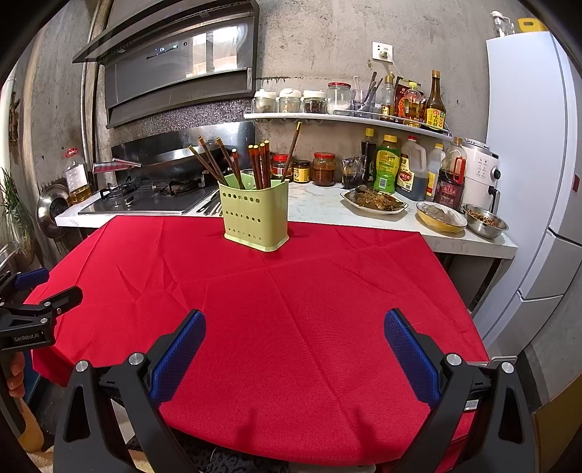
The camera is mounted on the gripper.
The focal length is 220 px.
Measured point to point, the pale green perforated utensil holder at (255, 215) and pixel (306, 301) are 7.7 inches apart.
Of the two, the red-clothed table at (291, 313) and the pale green perforated utensil holder at (255, 215), the one nearest the camera is the red-clothed table.
Pixel (306, 301) is at a depth of 13.7 inches.
